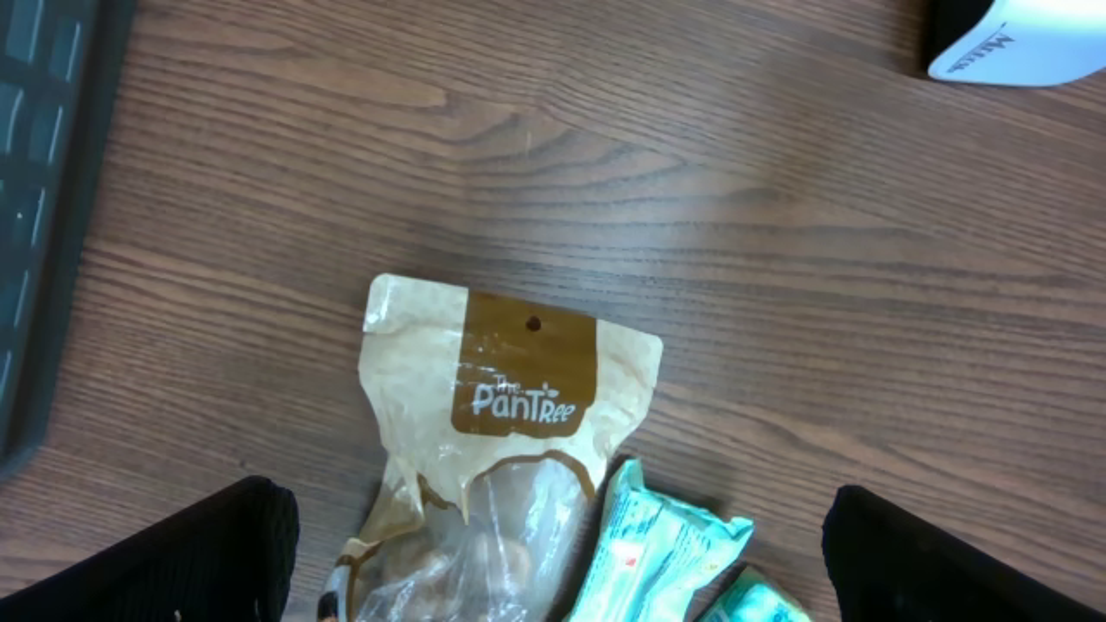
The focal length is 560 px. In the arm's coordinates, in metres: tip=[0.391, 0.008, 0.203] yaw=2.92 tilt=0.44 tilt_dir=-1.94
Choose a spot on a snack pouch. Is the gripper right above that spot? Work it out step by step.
Snack pouch: at (508, 380)
Going straight down, the gripper lands at: (526, 380)
Error right in the image ≈ -0.008 m
Error up in the image ≈ 0.000 m
Image right, in the arm's axes = (cos(yaw), sin(yaw)) = (cos(2.92), sin(2.92)) = (-0.976, 0.220)
Image up, in the arm's axes = (-sin(yaw), cos(yaw)) = (-0.220, -0.976)
Move = error right × image right + error up × image up = -0.008 × (-0.976, 0.220) + 0.000 × (-0.220, -0.976) = (0.008, -0.002) m
Target = tip + move = (0.391, 0.008) + (0.008, -0.002) = (0.399, 0.006) m
Distance to move = √(0.008² + (-0.002)²) = 0.008 m
Lined up (within 0.02 m)? 0.008 < 0.02, so yes
